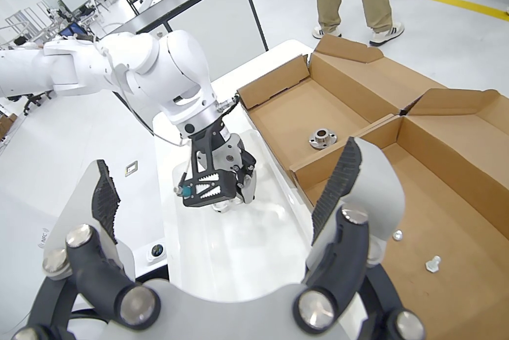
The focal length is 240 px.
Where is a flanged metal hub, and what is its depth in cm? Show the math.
Location: (321, 138)
Opposite edges: (310, 145), (333, 132)
Size in the image = √((333 − 310)² + (145 − 132)²) = 26 px
Actual size ≈ 5.4 cm
Distance = focal length × actual size / size in the image = 240 × 5.4 / 26 = 49.8 cm
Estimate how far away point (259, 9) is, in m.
2.894
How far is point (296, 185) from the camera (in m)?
0.418
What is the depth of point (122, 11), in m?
4.319
